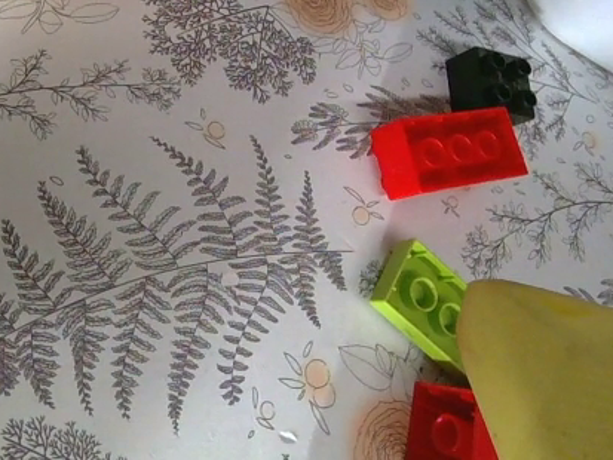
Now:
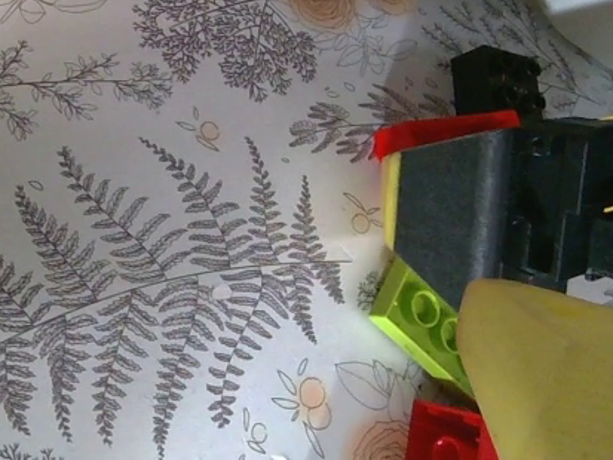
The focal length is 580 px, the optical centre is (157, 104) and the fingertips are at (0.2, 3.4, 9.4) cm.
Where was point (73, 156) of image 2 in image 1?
[90, 154]
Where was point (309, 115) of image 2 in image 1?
[310, 114]
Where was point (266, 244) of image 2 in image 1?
[271, 234]
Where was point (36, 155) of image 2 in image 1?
[56, 153]
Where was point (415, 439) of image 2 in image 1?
[416, 418]
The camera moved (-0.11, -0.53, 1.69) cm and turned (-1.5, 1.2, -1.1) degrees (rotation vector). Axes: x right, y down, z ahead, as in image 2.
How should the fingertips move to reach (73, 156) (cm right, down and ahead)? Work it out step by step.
In image 1: (90, 154)
Lens distortion: small
Without the rotation = (90, 154) rotated by (1.5, -1.2, 1.1) degrees = (77, 137)
Disparity in y = 137 - 156 = -19 px
Pixels from centre = 137 - 104 = 33 px
Depth = (focal length * move down - pixels from centre * move ahead) / disparity = (580 * (-0.53) - 33 * 1.69) / (-19) = (-307.4 - 55.77) / (-19) = -363.17 / (-19) = 19.1 cm
Right of the camera = (x - centre x) * depth / focal length = (73 - 157) * 19.1 / 580 = -2.8 cm
Down from the camera = (y - centre y) * depth / focal length = (156 - 104) * 19.1 / 580 = 1.7 cm
Offset = (right, down, depth) - fingertips = (-2.8, 1.7, 19.1) - (0.2, 3.4, 9.4) = (-3.0, -1.7, 9.7) cm
Would closing now pinch that exact spot? no
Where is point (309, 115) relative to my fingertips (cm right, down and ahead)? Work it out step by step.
In image 1: (310, 114)
Lens distortion: small
Without the rotation = (310, 114) rotated by (1.5, -1.2, 1.1) degrees = (297, 102)
Disparity in y = 102 - 115 = -13 px
Pixels from centre = 102 - 104 = -2 px
Depth = (focal length * move down - pixels from centre * move ahead) / disparity = (580 * (-0.53) - (-2) * 1.69) / (-13) = (-307.4 - (-3.38)) / (-13) = -304.02 / (-13) = 23.4 cm
Right of the camera = (x - centre x) * depth / focal length = (309 - 157) * 23.4 / 580 = 6.1 cm
Down from the camera = (y - centre y) * depth / focal length = (115 - 104) * 23.4 / 580 = 0.4 cm
Offset = (right, down, depth) - fingertips = (6.1, 0.4, 23.4) - (0.2, 3.4, 9.4) = (5.9, -3.0, 14.0) cm
Would closing now pinch that exact spot? no
